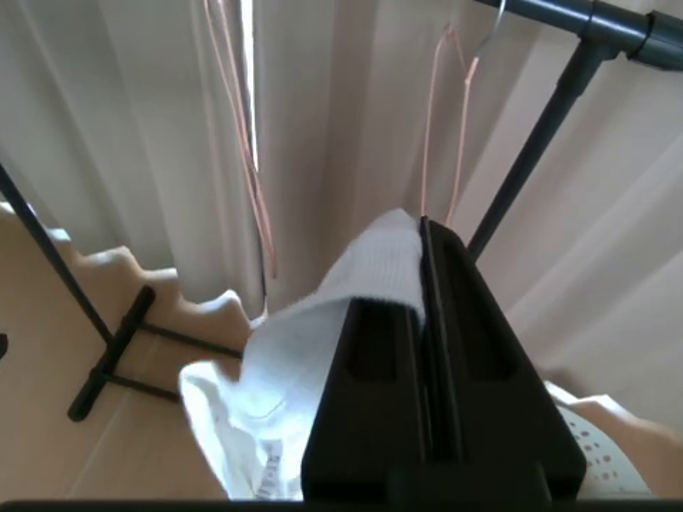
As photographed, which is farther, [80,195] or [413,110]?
[80,195]

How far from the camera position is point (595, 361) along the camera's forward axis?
3.836 feet

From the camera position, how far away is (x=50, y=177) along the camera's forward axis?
1.214 metres

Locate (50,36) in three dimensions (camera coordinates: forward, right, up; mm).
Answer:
(825, -495, 377)

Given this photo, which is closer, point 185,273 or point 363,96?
point 363,96

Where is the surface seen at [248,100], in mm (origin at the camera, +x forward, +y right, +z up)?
(779, -152, 258)

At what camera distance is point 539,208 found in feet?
2.676

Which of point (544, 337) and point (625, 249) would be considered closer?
point (625, 249)

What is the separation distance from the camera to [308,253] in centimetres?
116.3

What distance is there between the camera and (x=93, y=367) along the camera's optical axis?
134.0 cm

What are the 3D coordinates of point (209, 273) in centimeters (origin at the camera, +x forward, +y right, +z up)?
(135.3, -37.0, -5.0)

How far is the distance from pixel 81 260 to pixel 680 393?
179.3 cm

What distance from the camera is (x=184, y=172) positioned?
3.326 feet

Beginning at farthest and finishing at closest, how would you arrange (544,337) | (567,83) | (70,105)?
(544,337) > (70,105) > (567,83)

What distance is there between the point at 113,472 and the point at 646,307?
51.96 inches

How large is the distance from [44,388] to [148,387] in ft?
0.881

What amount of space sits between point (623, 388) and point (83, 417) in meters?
1.469

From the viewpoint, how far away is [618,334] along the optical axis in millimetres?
1037

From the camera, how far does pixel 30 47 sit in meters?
0.876

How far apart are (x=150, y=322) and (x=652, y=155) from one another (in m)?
1.336

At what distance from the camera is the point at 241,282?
131.9 centimetres

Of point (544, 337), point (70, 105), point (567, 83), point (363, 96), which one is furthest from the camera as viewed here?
point (544, 337)

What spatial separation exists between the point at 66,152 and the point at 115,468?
792 millimetres
